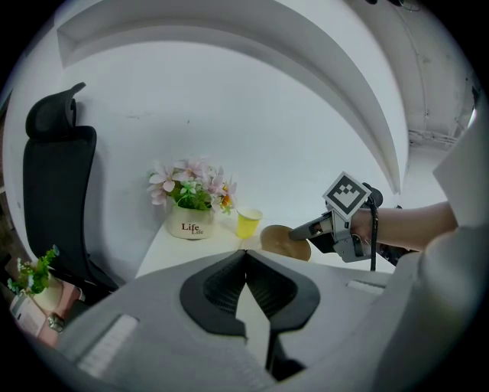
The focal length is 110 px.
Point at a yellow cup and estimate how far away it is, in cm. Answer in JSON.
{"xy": [247, 225], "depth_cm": 29.3}
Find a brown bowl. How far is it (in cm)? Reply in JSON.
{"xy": [299, 252], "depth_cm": 21.8}
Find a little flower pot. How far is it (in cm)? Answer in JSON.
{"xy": [187, 223], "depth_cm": 24.1}
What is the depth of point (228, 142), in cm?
32.1
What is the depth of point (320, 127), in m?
0.392
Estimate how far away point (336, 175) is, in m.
0.512
